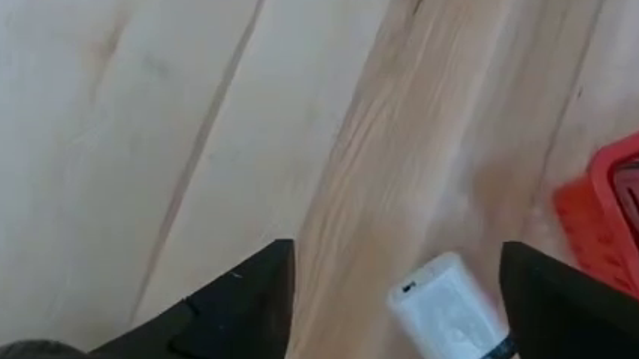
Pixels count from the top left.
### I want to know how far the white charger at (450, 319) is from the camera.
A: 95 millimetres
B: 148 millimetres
B: 148 millimetres

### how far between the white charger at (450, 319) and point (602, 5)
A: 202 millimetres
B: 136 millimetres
B: 136 millimetres

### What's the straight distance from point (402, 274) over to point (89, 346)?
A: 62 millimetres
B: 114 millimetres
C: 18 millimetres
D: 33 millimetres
B: 114 millimetres

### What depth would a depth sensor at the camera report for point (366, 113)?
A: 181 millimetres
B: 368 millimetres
A: 181 millimetres

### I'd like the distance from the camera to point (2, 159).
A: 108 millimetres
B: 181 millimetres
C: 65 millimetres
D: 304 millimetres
B: 181 millimetres

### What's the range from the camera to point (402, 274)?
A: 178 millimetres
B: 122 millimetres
A: 178 millimetres

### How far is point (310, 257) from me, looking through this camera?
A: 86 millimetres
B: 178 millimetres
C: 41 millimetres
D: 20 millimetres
B: 178 millimetres

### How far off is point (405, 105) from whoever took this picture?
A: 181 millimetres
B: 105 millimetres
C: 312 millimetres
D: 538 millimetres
A: 181 millimetres

